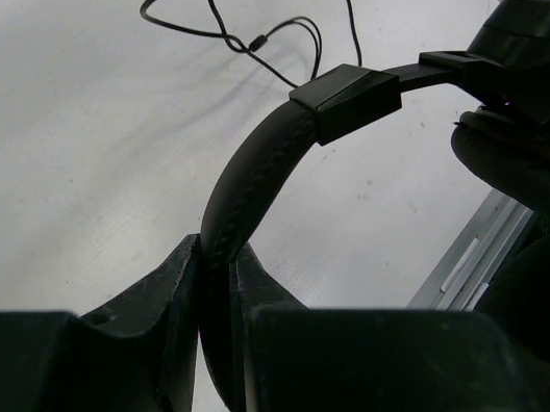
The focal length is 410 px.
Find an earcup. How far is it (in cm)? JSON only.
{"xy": [539, 181], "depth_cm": 11.5}
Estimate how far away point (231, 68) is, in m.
0.397
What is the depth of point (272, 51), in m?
0.413
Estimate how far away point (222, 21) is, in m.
0.406
